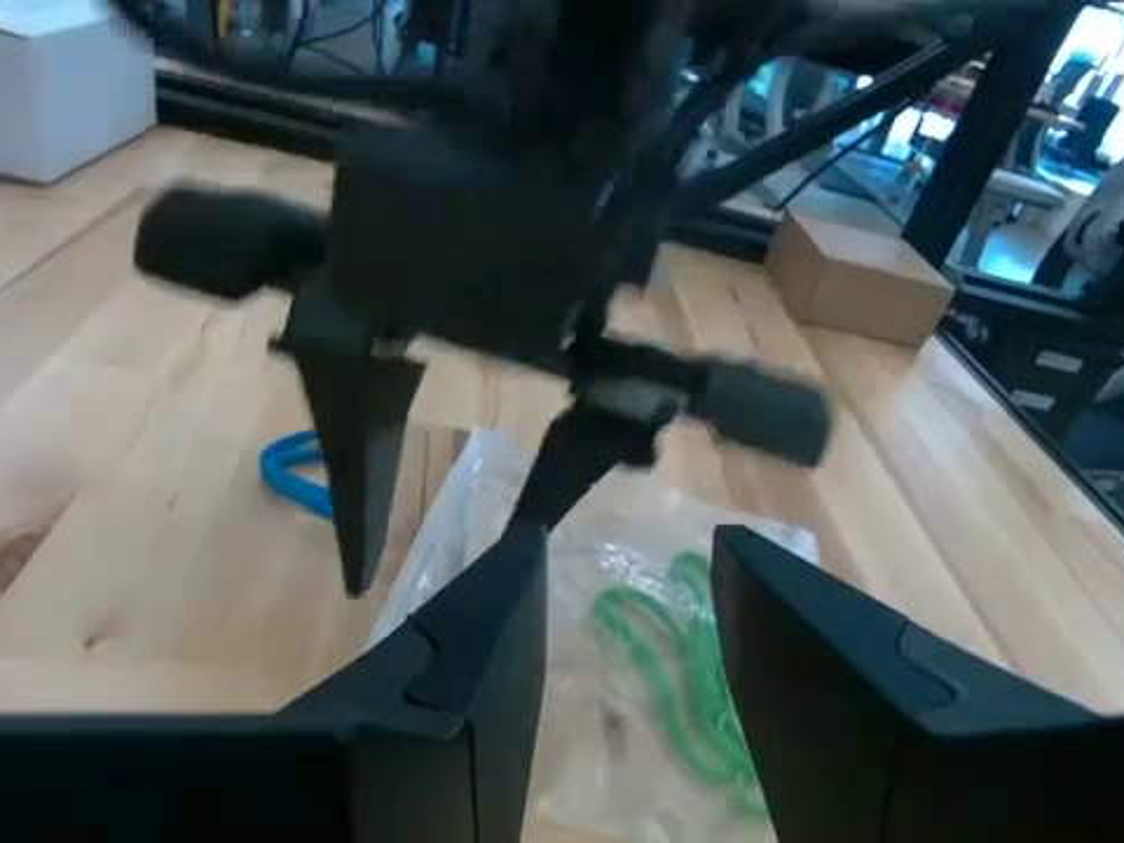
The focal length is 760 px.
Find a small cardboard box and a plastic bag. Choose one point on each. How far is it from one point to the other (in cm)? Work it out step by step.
Small cardboard box: at (862, 289), depth ≈ 54.9 cm
Plastic bag: at (617, 783), depth ≈ 21.9 cm
Offset in the image plane ≈ 28.7 cm
Depth offset = 54.9 − 21.9 = 33.0 cm
Total distance = √(offset in the image plane² + depth offset²) = √(28.7² + 33.0²) = 43.7 cm
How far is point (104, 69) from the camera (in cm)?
46.5
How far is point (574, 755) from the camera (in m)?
0.22
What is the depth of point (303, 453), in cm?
29.8
